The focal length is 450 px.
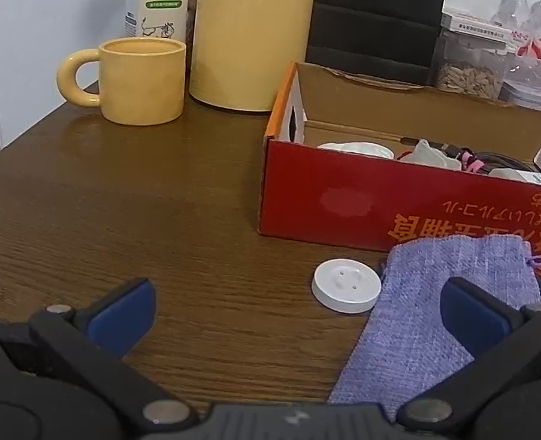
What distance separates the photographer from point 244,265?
0.915ft

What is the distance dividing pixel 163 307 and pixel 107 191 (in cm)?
13.4

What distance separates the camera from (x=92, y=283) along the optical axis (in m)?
0.25

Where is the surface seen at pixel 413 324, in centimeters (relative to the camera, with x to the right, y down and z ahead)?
(7.2, 5.5, 21.7)

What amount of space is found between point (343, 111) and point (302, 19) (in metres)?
0.12

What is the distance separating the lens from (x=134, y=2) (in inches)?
20.68

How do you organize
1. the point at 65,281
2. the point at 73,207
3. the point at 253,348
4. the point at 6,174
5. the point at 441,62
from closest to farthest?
the point at 253,348
the point at 65,281
the point at 73,207
the point at 6,174
the point at 441,62

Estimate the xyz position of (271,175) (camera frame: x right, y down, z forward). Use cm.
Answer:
(0.1, -2.7, 27.8)

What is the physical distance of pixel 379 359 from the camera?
7.97 inches

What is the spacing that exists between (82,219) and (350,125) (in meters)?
0.31

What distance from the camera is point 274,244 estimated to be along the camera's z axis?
299 mm

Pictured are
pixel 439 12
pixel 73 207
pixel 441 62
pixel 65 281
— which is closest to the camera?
pixel 65 281

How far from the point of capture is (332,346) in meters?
0.23

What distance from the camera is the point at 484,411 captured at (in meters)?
0.06

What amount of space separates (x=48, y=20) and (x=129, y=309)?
0.80m

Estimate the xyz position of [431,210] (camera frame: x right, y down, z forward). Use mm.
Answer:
(104, -5, 277)

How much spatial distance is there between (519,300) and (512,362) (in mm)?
146

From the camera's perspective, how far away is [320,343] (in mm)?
228

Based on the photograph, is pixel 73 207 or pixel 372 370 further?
pixel 73 207

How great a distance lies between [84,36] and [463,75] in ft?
2.15

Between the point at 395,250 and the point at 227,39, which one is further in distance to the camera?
the point at 227,39

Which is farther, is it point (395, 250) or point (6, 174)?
point (6, 174)

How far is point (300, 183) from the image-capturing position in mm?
278
